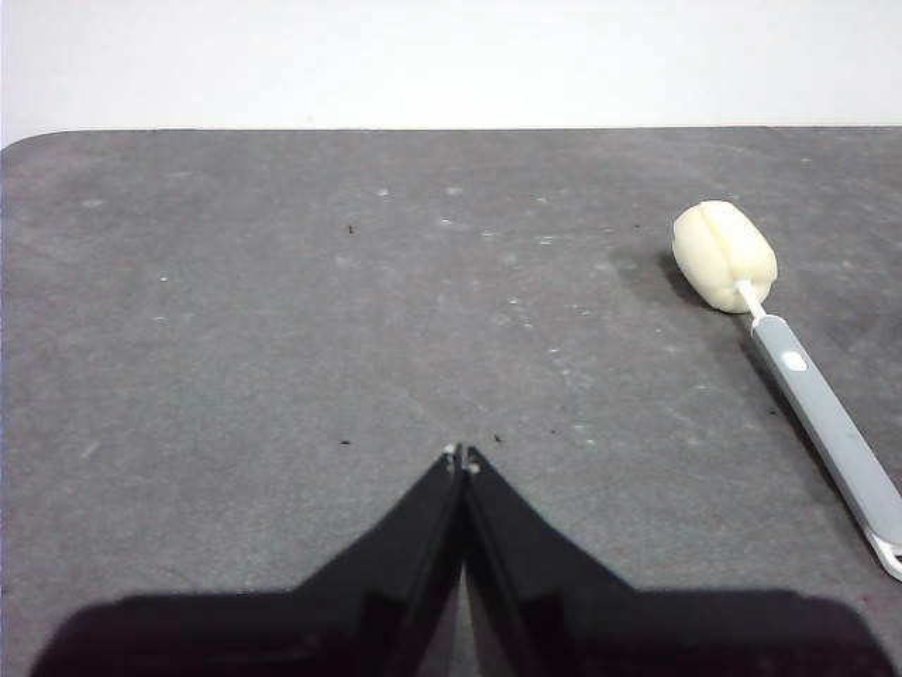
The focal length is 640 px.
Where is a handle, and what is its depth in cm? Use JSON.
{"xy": [866, 485], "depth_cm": 27.3}
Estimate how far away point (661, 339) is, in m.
0.392
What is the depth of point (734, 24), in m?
0.726
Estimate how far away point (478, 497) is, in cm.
10.6
